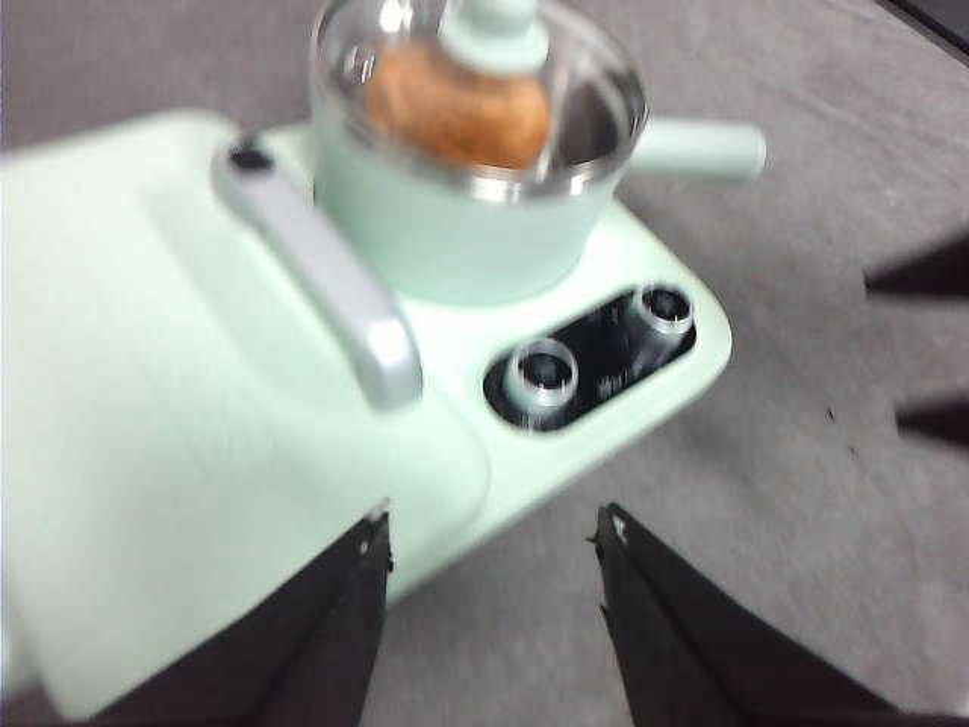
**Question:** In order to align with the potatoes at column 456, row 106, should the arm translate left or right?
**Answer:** Left

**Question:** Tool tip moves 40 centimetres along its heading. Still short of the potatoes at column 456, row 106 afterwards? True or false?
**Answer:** False

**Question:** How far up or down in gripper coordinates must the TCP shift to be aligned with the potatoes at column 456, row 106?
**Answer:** Up by 7.1 centimetres

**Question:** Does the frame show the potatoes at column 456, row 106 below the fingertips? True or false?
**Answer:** False

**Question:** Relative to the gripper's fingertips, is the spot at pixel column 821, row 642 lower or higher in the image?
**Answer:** Lower

